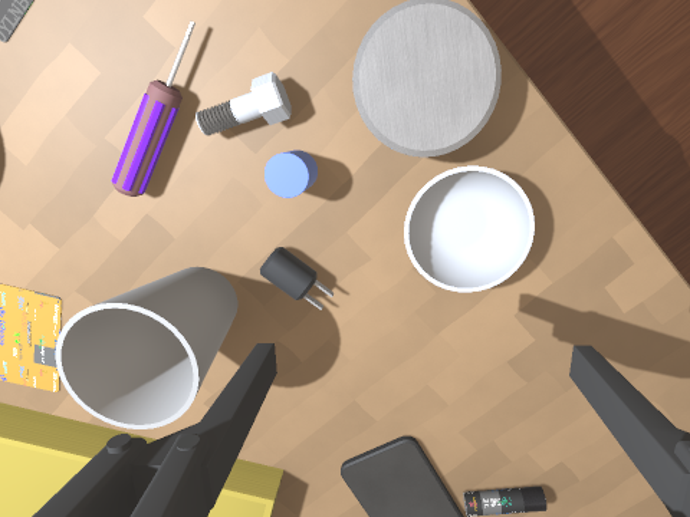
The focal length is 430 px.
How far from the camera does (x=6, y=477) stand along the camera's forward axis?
39.8 cm

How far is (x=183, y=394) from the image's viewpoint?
26.5 cm

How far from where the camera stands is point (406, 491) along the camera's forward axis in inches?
14.05

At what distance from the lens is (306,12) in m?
0.268

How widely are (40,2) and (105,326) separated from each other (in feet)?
0.677

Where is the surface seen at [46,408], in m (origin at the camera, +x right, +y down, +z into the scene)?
(-0.245, 0.124, 0.376)

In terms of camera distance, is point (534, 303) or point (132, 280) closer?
point (534, 303)

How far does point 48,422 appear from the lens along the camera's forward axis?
369 mm

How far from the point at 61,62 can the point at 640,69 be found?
104.2cm

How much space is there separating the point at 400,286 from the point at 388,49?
157 mm

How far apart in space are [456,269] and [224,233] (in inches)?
6.55

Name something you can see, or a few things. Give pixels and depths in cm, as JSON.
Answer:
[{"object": "cylinder", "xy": [291, 173], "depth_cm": 26.3}, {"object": "screwdriver", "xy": [150, 131], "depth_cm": 27.9}, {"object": "battery", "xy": [505, 501], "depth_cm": 34.1}, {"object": "bowl", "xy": [469, 229], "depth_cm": 29.2}, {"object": "bolt", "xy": [247, 106], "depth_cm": 26.8}, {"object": "cup", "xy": [143, 352], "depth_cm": 29.7}]

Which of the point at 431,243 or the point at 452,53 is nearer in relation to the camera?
the point at 452,53

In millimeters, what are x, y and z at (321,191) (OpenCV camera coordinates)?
(-15, -46, 299)

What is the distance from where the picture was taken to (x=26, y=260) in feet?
1.107

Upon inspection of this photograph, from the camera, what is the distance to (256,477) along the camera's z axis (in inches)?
14.13

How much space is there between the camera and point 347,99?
280 mm
